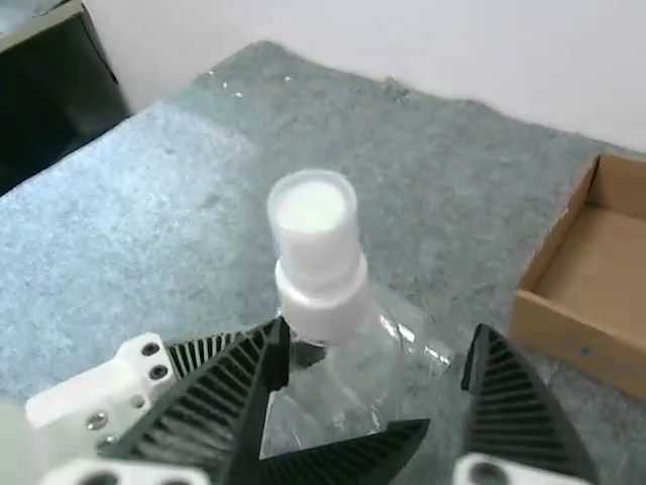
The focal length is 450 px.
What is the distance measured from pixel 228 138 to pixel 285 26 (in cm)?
22.5

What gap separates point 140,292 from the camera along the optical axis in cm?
41.4

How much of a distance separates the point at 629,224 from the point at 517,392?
0.35m

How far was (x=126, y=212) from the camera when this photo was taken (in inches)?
19.65

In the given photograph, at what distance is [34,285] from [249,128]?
29.2 centimetres

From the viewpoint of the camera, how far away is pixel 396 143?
502mm

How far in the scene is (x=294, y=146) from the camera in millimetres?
537

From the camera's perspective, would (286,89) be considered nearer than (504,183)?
No

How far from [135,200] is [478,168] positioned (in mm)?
373

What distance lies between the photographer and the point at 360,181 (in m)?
0.48

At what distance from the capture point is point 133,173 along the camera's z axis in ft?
1.80

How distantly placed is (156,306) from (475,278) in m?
0.27

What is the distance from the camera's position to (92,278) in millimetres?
439

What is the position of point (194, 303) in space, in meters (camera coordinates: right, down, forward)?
(-0.119, 0.052, 0.393)

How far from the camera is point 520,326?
30.1 centimetres

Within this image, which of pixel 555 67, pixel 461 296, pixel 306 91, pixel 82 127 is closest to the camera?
pixel 461 296

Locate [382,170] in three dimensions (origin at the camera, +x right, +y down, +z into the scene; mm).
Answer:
(53, -78, 482)

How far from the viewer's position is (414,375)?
30.9cm

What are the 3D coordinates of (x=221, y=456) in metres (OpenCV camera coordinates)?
(-0.020, 0.038, 0.082)

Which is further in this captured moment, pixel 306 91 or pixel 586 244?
pixel 306 91

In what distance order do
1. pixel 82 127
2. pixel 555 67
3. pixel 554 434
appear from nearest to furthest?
pixel 554 434 < pixel 555 67 < pixel 82 127
